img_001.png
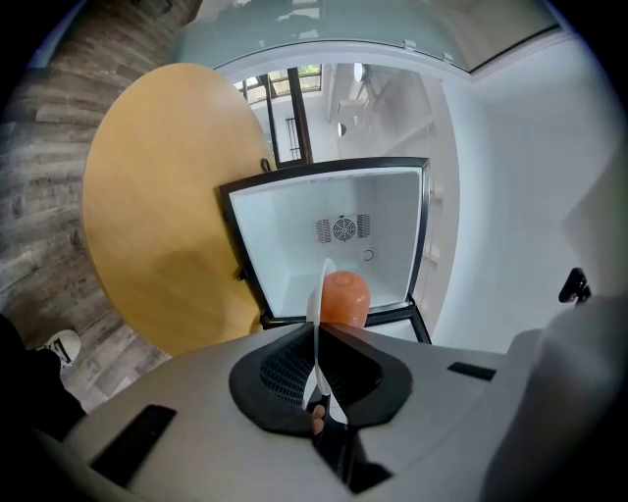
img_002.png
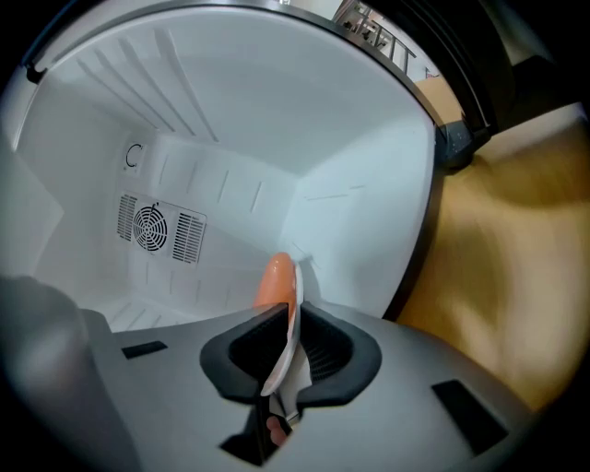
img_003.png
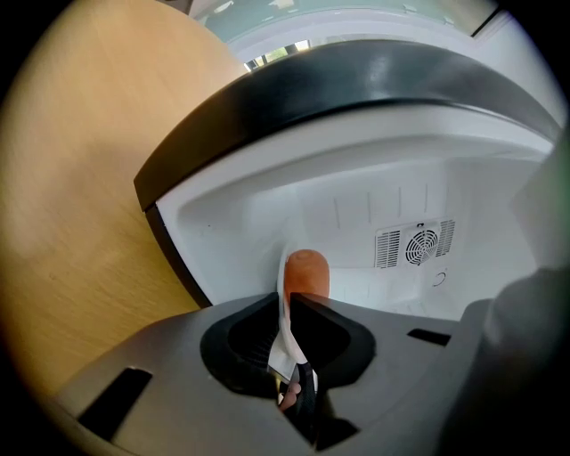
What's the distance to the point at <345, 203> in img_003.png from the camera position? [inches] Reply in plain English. 9.0 inches from the camera.
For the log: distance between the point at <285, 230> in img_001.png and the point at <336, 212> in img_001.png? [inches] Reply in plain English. approx 7.7 inches
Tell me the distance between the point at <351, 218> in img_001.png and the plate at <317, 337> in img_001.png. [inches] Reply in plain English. It's about 18.6 inches.
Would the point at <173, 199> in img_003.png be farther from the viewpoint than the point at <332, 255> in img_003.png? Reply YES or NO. NO
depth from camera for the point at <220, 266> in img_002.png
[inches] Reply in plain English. The camera is 9.6 inches from the point at <220, 266> in img_002.png.
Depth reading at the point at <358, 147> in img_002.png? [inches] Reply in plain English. 4.1 inches, roughly.
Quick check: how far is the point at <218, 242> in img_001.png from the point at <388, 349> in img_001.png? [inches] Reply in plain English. They're about 13.8 inches apart.
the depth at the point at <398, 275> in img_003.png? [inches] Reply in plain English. Roughly 10.0 inches from the viewpoint.
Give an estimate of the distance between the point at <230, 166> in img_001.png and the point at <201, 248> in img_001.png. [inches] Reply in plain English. Estimated: 10.2 inches.
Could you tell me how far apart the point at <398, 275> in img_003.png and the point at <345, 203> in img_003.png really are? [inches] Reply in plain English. Best guess: 8.9 inches.
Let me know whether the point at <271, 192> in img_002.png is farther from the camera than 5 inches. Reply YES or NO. YES
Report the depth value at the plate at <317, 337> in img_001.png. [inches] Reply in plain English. Its depth is about 4.0 inches.
